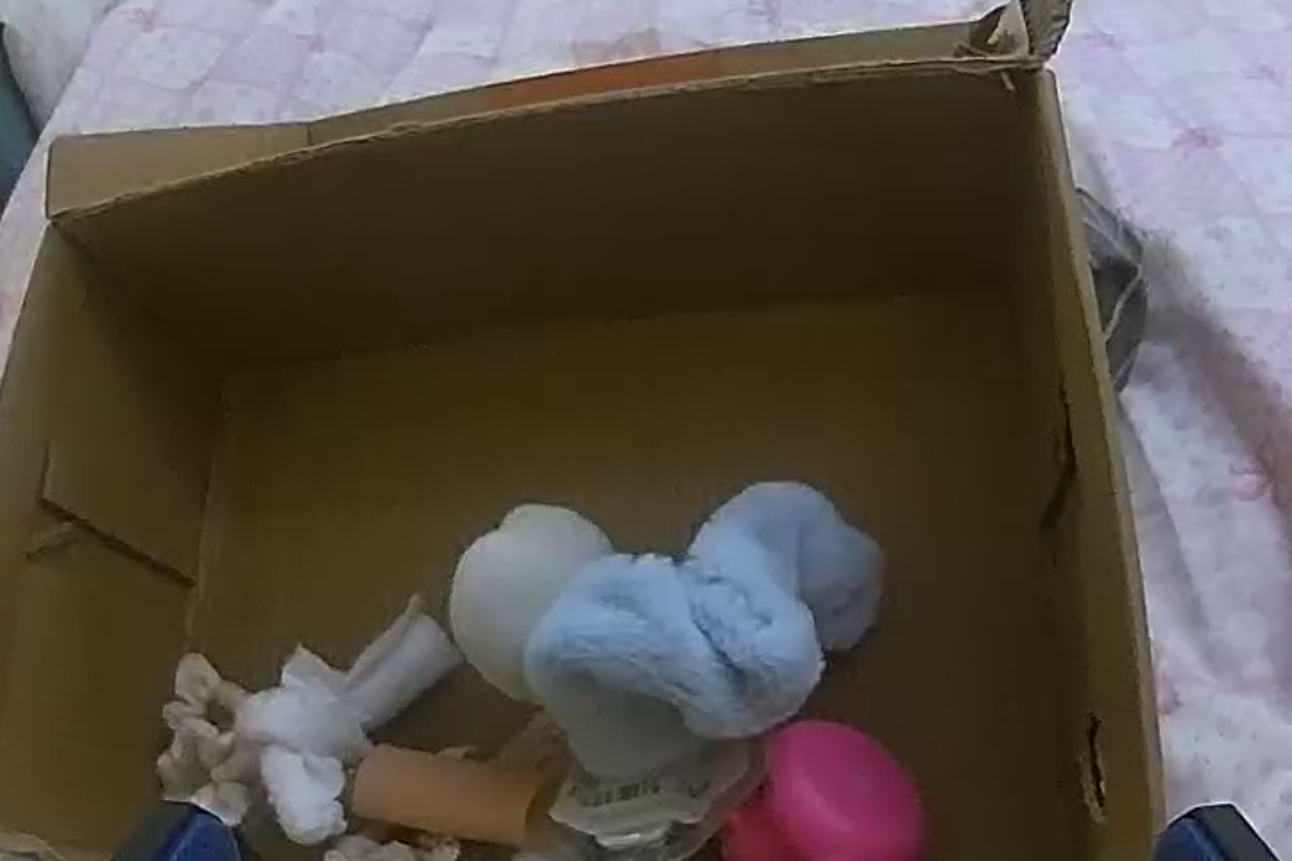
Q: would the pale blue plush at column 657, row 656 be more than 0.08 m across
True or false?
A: False.
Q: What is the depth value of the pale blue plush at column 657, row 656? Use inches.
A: 9.0 in.
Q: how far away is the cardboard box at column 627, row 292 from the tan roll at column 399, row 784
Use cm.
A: 15.9 cm.
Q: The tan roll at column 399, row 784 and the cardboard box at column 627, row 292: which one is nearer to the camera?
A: The tan roll.
